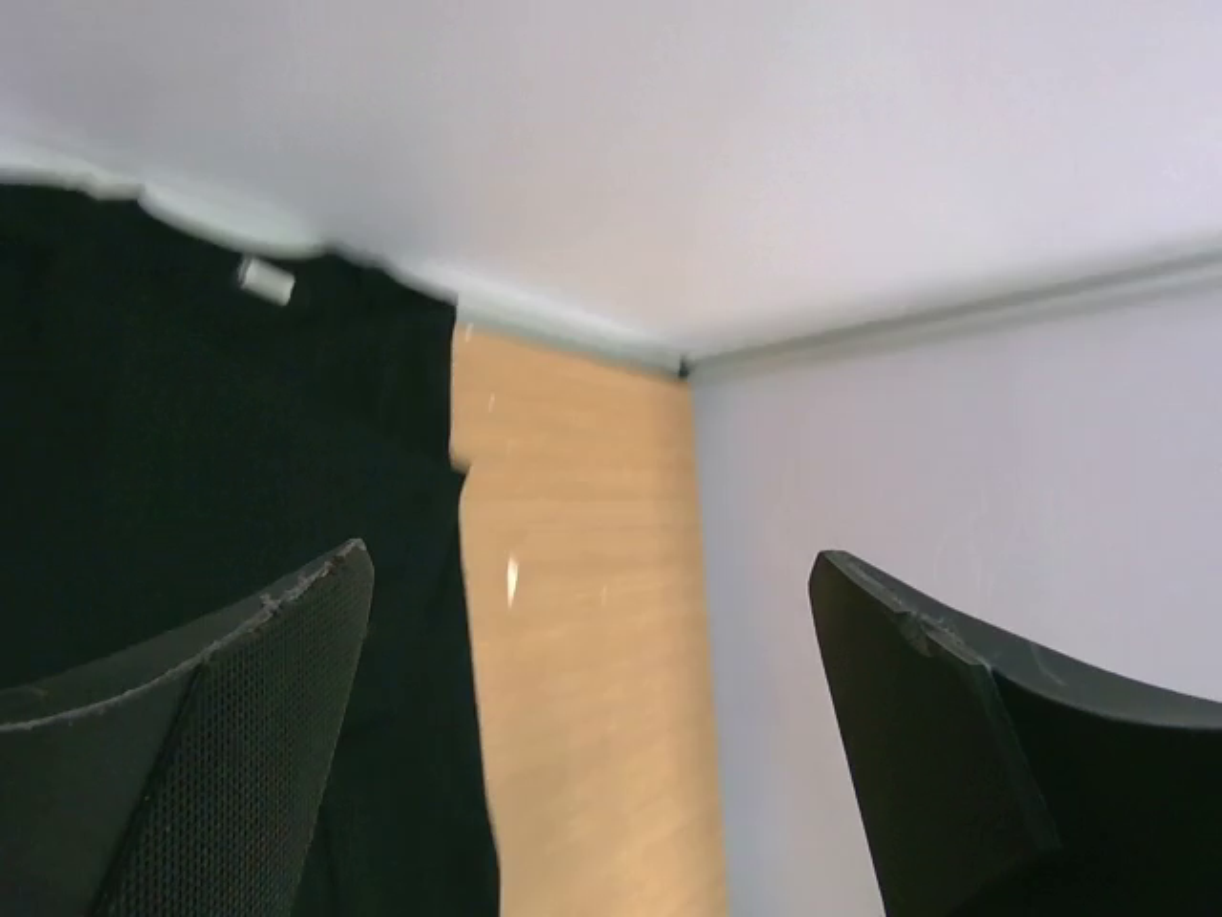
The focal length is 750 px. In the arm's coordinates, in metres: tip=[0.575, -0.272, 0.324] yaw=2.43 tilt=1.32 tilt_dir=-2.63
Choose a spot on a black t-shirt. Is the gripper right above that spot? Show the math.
Black t-shirt: pixel (210, 459)
Going straight down, the gripper lands at: (36, 611)
Gap right in the image ≈ 0.061 m
Gap up in the image ≈ 0.080 m
Image right, in the arm's axes = (cos(yaw), sin(yaw)) = (cos(2.43), sin(2.43)) = (-0.757, 0.653)
Image up, in the arm's axes = (-sin(yaw), cos(yaw)) = (-0.653, -0.757)
Move = gap right · image right + gap up · image up = 0.061 · (-0.757, 0.653) + 0.080 · (-0.653, -0.757) = (-0.098, -0.021) m
Goal = tip + move = (0.575, -0.272) + (-0.098, -0.021) = (0.477, -0.293) m
Distance to move = √((-0.098)² + (-0.021)²) = 0.100 m
Lined up (within 0.02 m)? 0.100 ≥ 0.02, so no
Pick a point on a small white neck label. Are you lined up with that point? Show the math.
Small white neck label: pixel (266, 279)
Going straight down, the gripper lands at: (36, 611)
Gap right in the image ≈ 0.076 m
Gap up in the image ≈ 0.189 m
Image right, in the arm's axes = (cos(yaw), sin(yaw)) = (cos(2.43), sin(2.43)) = (-0.757, 0.653)
Image up, in the arm's axes = (-sin(yaw), cos(yaw)) = (-0.653, -0.757)
Move = gap right · image right + gap up · image up = 0.076 · (-0.757, 0.653) + 0.189 · (-0.653, -0.757) = (-0.181, -0.093) m
Goal = tip + move = (0.575, -0.272) + (-0.181, -0.093) = (0.394, -0.365) m
Distance to move = √((-0.181)² + (-0.093)²) = 0.203 m
Lined up (within 0.02 m)? 0.203 ≥ 0.02, so no
